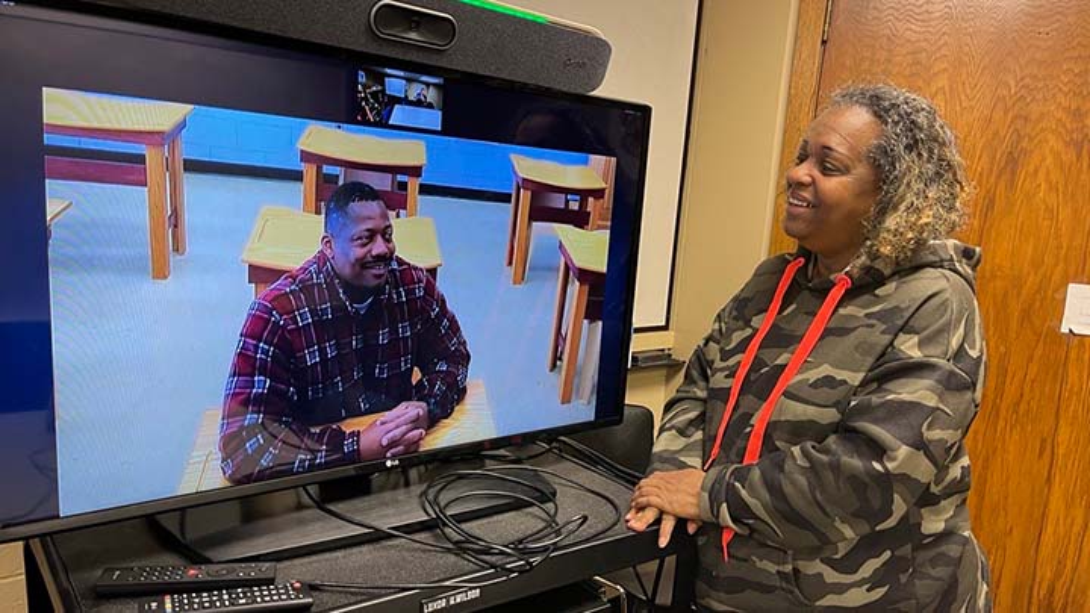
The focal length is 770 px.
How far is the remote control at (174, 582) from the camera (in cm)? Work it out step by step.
Edge pixels: (95, 583), (277, 571)
Actual size across the view ≈ 23.5 cm
Apparent size = sqrt((277 - 95)^2 + (583 - 571)^2) = 182 px
Depth = focal length * actual size / apparent size = 770 * 23.5 / 182 = 99.4 cm
